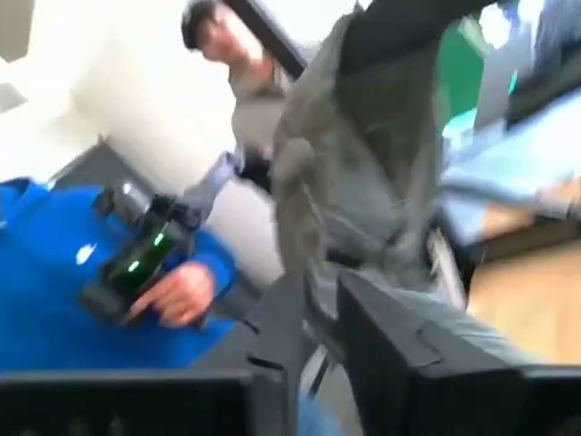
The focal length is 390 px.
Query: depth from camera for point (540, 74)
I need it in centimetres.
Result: Roughly 93.8 cm.
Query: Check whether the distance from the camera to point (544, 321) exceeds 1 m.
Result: Nope.
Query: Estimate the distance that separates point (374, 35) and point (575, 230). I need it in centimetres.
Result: ~59.4 cm
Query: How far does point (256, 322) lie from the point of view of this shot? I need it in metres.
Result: Approximately 0.072 m.
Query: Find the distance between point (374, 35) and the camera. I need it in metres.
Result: About 0.181 m from the camera.
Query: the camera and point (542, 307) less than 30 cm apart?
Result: Nope.
